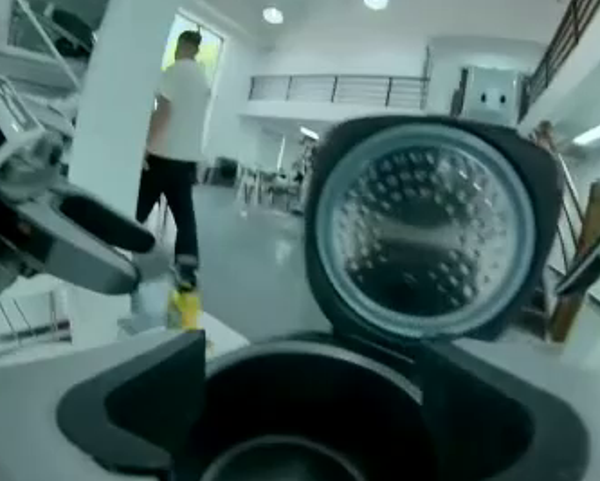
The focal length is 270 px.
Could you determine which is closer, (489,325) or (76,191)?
(76,191)

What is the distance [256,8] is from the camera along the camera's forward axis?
567.9 cm

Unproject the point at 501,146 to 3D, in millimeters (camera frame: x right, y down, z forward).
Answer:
(182, -79, 198)

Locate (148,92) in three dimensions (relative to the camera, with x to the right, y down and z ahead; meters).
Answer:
(-0.646, -0.601, 0.948)

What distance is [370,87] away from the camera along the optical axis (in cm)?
588.8

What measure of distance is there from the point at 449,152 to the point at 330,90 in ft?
23.737

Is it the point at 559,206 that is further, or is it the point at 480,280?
the point at 480,280

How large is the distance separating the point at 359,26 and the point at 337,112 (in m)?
2.440

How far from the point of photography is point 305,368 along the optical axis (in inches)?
11.91

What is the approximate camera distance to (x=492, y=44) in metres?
4.316

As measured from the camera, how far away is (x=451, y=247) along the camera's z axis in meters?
0.259

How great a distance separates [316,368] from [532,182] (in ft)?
0.950

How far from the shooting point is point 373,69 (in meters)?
5.727

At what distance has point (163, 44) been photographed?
0.900 metres

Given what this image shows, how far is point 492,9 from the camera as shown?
390.3 centimetres

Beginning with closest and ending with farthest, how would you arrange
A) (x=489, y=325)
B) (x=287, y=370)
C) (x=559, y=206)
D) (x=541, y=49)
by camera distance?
(x=559, y=206) → (x=489, y=325) → (x=287, y=370) → (x=541, y=49)

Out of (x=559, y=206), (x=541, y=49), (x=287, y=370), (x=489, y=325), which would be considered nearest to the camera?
(x=559, y=206)

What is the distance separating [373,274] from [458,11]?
748.4cm

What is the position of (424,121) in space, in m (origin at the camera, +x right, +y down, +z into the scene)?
(0.124, -0.115, 0.235)

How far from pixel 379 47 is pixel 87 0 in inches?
262.64

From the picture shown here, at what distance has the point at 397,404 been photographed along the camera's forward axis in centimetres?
26.6

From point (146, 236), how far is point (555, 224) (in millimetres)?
368

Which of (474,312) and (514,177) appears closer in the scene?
(514,177)
